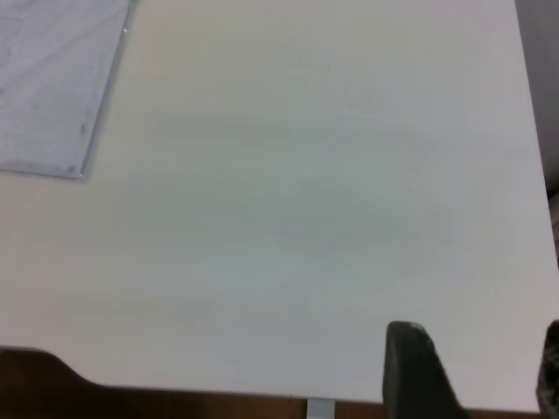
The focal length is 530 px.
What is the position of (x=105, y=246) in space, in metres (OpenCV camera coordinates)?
(-0.149, 0.029, 0.470)

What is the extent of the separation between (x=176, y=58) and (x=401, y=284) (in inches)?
12.43

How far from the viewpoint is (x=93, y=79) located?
0.53 meters

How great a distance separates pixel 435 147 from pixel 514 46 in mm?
161

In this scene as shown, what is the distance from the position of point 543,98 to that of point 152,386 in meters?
0.73

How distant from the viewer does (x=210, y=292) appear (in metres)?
0.46

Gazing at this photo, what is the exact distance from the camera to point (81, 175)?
492 mm

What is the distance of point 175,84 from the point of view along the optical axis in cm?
53.5

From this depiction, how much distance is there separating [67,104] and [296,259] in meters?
0.27

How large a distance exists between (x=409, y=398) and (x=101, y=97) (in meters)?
0.49

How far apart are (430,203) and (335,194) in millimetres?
89

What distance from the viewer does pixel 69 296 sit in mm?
452

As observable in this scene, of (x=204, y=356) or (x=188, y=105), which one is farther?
(x=188, y=105)

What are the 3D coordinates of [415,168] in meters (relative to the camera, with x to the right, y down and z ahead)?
(0.136, -0.045, 0.516)

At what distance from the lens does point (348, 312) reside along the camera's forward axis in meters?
0.46

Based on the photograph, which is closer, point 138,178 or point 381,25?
point 138,178

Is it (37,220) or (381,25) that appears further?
(381,25)

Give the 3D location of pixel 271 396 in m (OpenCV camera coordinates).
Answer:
(-0.003, 0.149, 0.435)

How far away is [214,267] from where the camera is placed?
1.537 ft

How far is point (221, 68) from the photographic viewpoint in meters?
0.55

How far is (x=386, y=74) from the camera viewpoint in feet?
1.82
